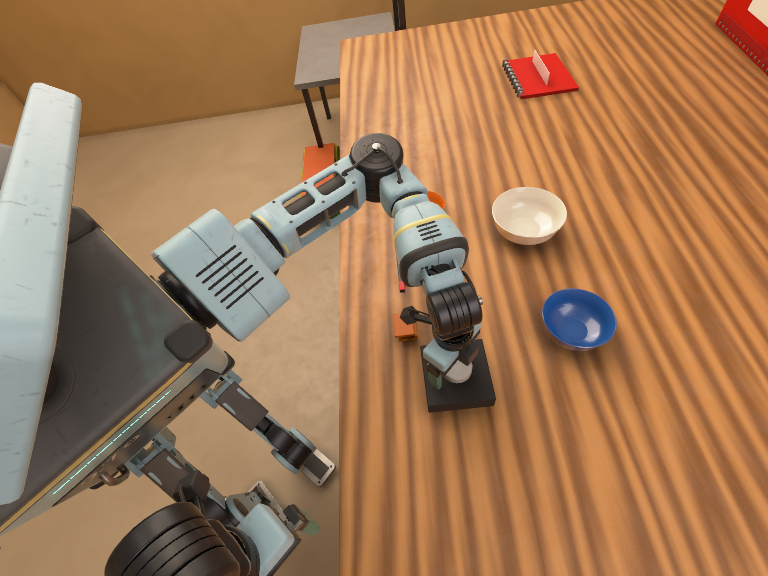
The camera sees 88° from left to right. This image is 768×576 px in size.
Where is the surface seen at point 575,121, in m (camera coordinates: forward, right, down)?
(1.296, 0.626, -0.544)

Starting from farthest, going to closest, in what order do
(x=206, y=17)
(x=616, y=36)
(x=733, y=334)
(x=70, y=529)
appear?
(x=206, y=17) → (x=616, y=36) → (x=70, y=529) → (x=733, y=334)

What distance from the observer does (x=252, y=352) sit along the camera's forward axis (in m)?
1.81

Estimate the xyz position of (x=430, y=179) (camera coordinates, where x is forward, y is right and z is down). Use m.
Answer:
(1.219, 0.143, -0.333)

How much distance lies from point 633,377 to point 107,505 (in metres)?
1.82

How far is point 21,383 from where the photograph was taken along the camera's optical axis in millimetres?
227

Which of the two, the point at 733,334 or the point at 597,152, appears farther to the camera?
the point at 597,152

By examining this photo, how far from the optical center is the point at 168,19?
2520 millimetres

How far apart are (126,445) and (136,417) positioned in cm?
14.3

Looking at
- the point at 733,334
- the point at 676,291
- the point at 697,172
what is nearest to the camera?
the point at 733,334

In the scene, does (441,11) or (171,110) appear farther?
(171,110)

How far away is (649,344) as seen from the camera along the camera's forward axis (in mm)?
836

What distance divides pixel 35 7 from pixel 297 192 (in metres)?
3.07

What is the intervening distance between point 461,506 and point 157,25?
3193 mm

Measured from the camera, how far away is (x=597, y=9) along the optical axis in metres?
1.72

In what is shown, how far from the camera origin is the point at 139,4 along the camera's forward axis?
2446mm

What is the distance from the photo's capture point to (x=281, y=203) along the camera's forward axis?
662 millimetres

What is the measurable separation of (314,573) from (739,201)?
5.426 feet

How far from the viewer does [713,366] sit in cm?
79.4

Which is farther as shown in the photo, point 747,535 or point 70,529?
point 70,529

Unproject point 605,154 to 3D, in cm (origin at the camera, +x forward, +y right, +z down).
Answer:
(118.8, 66.4, -40.0)

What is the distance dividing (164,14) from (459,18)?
188.6 centimetres

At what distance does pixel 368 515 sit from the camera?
2.350ft
